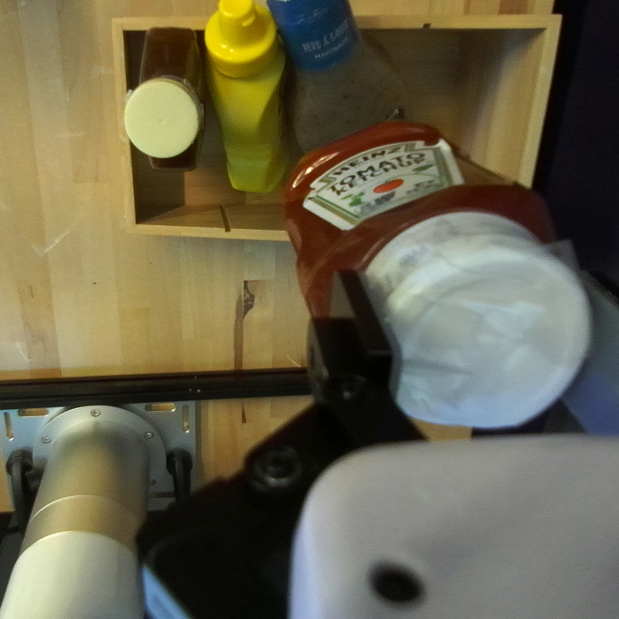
(1) Which direction, as seen by the camera, would carry the white cap @ (483, 301) toward the mustard rather than away from it: right or left?
A. left
B. right
Solution: A.
(2) Which direction should the mustard be pushed, away from the camera or toward the camera, so it ends up the same distance from the lens as the white cap @ (483, 301)?
A. toward the camera
B. away from the camera
Solution: A.
(3) Along the camera's left-right direction, which way would the white cap @ (483, 301) have to move to get closer to the mustard: left or right?
A. right
B. left
Solution: B.
(4) If this were one lens of a stereo pair, which would show the smaller disparity between left and right images: the mustard or the ketchup bottle @ (407, 215)?
A. the mustard
B. the ketchup bottle
Solution: A.
